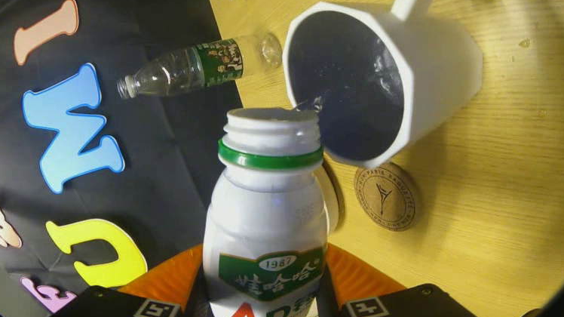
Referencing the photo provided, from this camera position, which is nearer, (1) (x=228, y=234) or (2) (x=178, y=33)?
(1) (x=228, y=234)

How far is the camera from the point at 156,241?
0.599m

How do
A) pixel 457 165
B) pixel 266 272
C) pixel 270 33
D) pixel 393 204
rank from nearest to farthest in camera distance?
pixel 266 272 < pixel 457 165 < pixel 393 204 < pixel 270 33

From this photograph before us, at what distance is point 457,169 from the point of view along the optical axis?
0.166 m

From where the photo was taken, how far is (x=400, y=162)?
0.222m

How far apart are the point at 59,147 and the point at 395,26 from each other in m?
0.770

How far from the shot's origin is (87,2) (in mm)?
420

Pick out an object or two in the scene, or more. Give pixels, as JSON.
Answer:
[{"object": "cup", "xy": [380, 78]}, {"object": "wooden table", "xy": [531, 164]}]

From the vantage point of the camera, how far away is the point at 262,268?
0.296 feet

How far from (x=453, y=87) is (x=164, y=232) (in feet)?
2.329

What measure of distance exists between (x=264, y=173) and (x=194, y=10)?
710mm

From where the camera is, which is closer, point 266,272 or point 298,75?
point 266,272

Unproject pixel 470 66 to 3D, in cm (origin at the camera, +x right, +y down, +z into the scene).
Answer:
(10.6, -5.5, 9.8)

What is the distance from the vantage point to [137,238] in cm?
58.1

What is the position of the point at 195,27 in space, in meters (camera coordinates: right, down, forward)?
(-0.234, -0.411, 0.560)

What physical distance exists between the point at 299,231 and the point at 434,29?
0.368 ft

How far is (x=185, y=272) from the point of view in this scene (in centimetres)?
10.1

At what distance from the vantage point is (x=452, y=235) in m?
0.191
